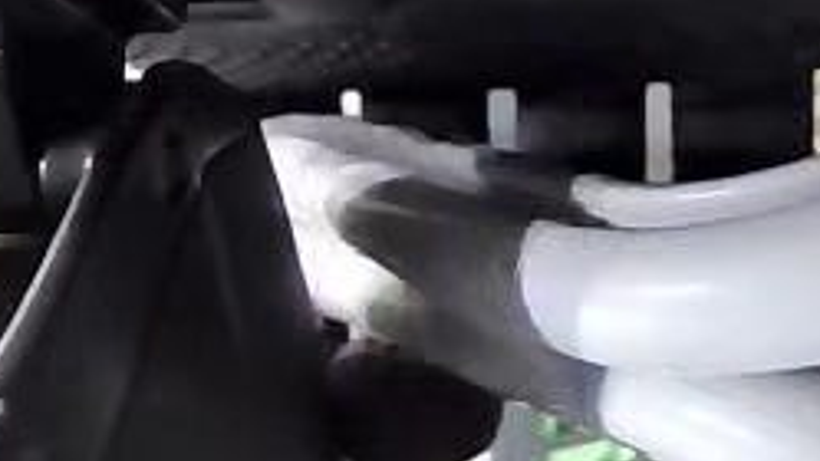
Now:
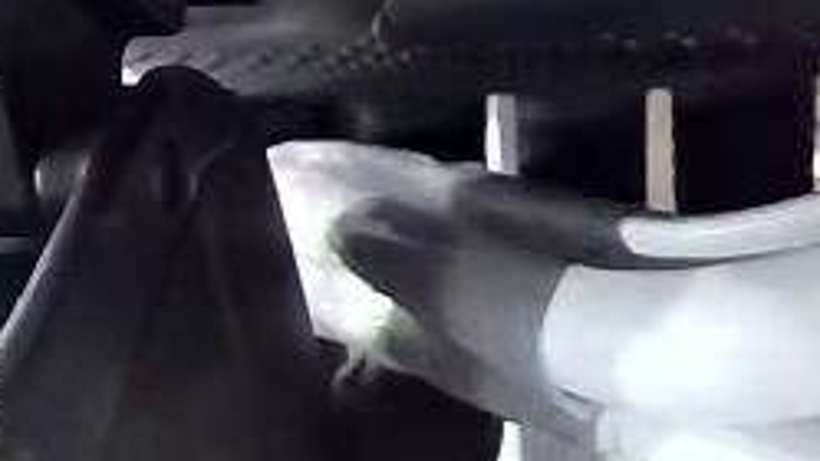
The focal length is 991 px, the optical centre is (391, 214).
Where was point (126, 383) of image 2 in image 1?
on the gripper
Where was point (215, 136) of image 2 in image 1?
on the gripper
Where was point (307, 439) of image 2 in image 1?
on the gripper
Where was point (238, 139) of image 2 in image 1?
on the gripper
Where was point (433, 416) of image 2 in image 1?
on the gripper
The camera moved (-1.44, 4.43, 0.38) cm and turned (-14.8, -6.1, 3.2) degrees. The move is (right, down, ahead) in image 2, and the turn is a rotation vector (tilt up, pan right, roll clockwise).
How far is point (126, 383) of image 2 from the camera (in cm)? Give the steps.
In image 1: it moves with the camera, so can't triangulate
Estimated depth ≈ 5.9 cm
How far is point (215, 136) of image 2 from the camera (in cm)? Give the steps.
In image 1: it moves with the camera, so can't triangulate
Estimated depth ≈ 6.8 cm
